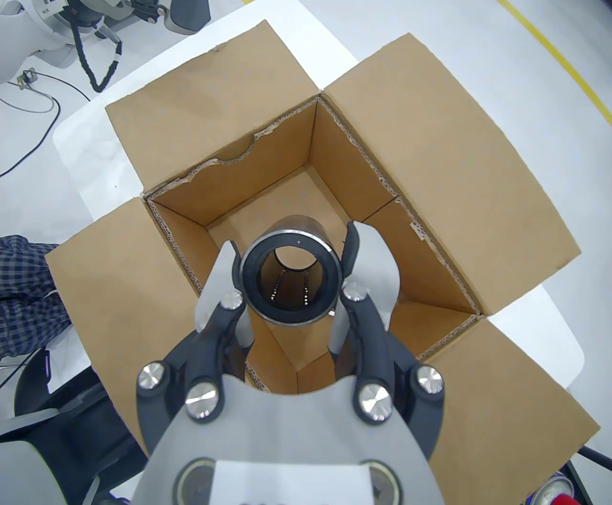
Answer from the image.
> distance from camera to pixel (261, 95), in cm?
26cm
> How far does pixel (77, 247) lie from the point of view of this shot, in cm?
22cm
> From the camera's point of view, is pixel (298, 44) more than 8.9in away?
yes
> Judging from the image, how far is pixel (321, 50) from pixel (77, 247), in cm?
53cm
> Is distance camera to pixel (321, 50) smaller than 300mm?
no
